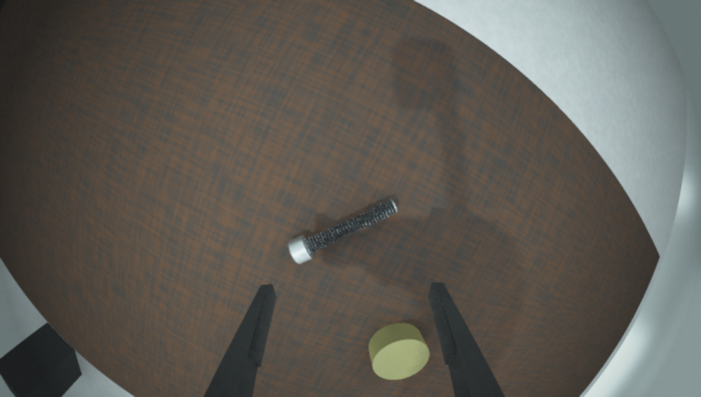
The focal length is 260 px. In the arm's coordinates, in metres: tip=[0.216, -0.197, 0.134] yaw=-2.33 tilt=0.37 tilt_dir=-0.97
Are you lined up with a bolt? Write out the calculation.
Bolt: at (308, 246)
Going straight down, the gripper lands at: (343, 240)
Offset right in the picture ~ -0.025 m
Offset up in the picture ~ 0.000 m
Picture right, in the arm's axes = (cos(yaw), sin(yaw)) = (cos(-2.33), sin(-2.33)) = (-0.688, -0.725)
Picture up, in the arm's axes = (-sin(yaw), cos(yaw)) = (0.725, -0.688)
Move = offset right * picture right + offset up * picture up = -0.025 * (-0.688, -0.725) + 0.000 * (0.725, -0.688) = (0.017, 0.018) m
Goal = tip + move = (0.216, -0.197) + (0.017, 0.018) = (0.233, -0.179) m
Distance to move = sqrt(0.017**2 + 0.018**2) = 0.025 m
Lined up (within 0.02 m)? 0.025 >= 0.02, so no
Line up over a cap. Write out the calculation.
Cap: at (398, 351)
Going straight down, the gripper lands at: (343, 240)
Offset right in the picture ~ 0.042 m
Offset up in the picture ~ -0.095 m
Picture right, in the arm's axes = (cos(yaw), sin(yaw)) = (cos(-2.33), sin(-2.33)) = (-0.688, -0.725)
Picture up, in the arm's axes = (-sin(yaw), cos(yaw)) = (0.725, -0.688)
Move = offset right * picture right + offset up * picture up = 0.042 * (-0.688, -0.725) + (-0.095) * (0.725, -0.688) = (-0.098, 0.035) m
Goal = tip + move = (0.216, -0.197) + (-0.098, 0.035) = (0.118, -0.162) m
Distance to move = sqrt((-0.098)**2 + 0.035**2) = 0.104 m
Lined up before the move (within 0.02 m)? 0.104 >= 0.02, so no
